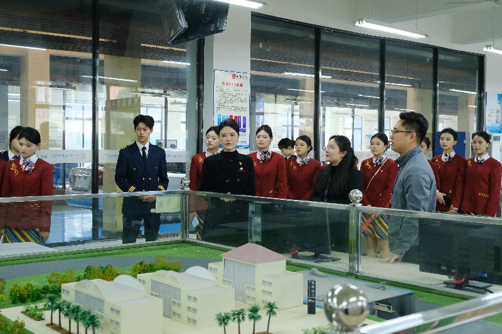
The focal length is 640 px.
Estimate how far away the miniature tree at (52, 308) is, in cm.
270.2
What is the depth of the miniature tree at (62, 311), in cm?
264.1
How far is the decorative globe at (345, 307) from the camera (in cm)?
108.5
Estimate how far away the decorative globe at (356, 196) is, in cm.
350.0
